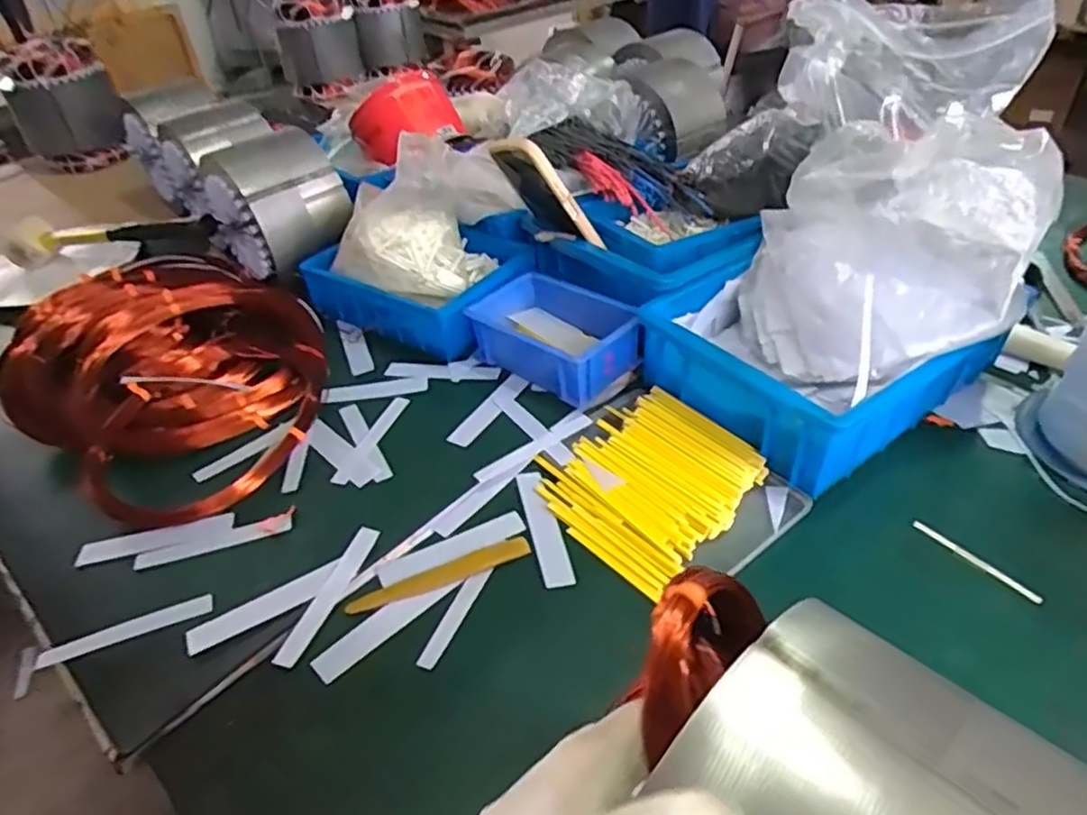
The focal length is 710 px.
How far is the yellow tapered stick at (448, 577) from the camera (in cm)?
48.9
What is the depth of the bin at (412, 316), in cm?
71.2
